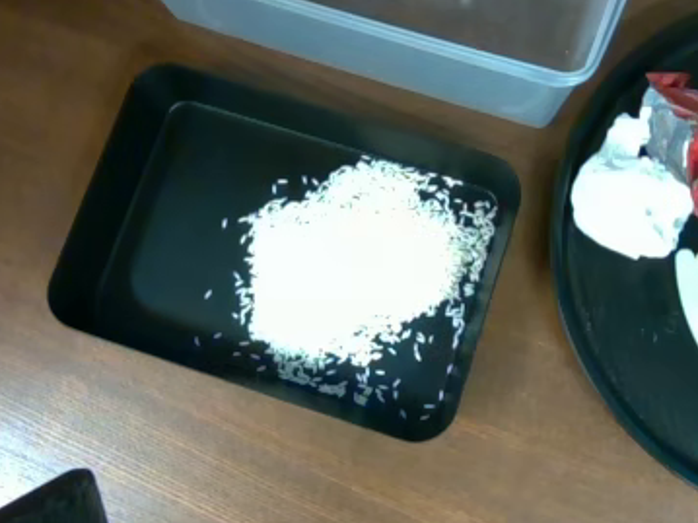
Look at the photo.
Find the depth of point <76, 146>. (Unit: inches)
18.8 in.
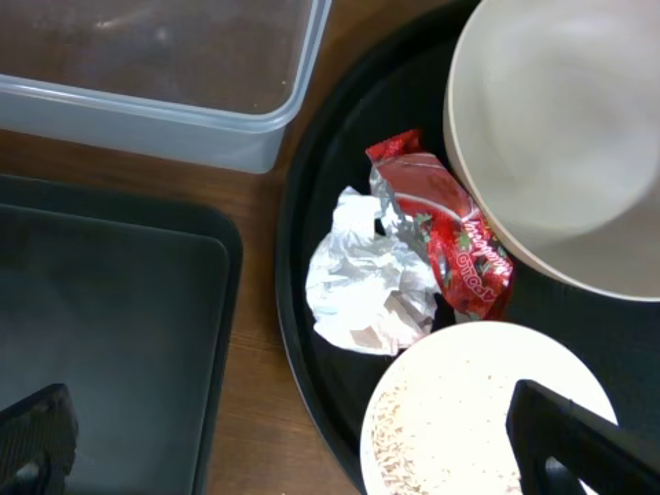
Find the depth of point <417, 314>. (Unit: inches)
9.8 in.
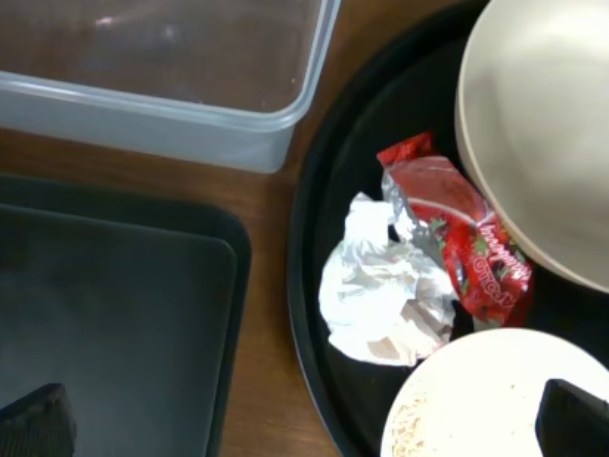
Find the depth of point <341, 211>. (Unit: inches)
11.2 in.
